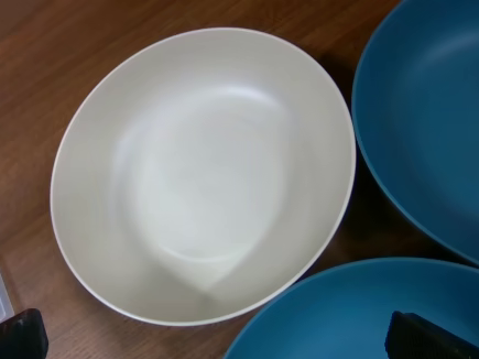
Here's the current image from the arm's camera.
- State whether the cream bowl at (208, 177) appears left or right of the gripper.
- Left.
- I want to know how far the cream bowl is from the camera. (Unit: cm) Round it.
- 27 cm.
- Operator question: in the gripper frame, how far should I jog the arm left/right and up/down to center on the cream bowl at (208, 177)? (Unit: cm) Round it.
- Left: 1 cm, then down: 3 cm.
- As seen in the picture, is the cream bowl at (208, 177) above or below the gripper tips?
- Above.
